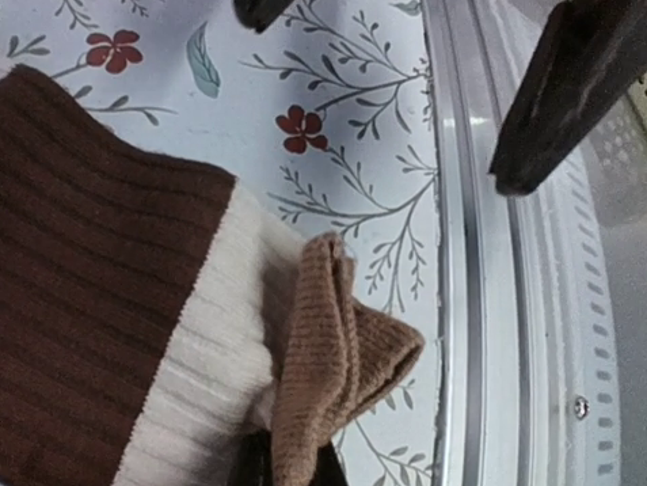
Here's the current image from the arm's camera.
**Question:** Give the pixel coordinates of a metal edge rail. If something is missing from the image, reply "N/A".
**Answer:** (467, 239)

